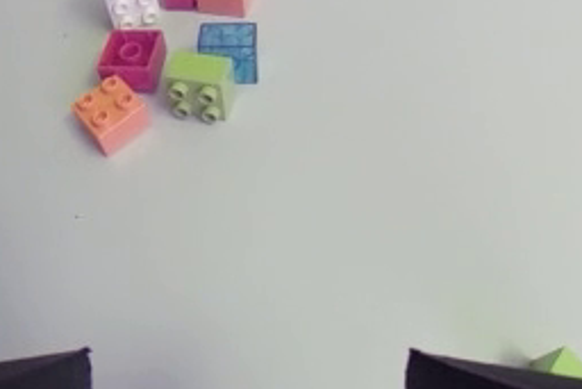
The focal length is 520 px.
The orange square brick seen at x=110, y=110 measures 3.0 cm across.
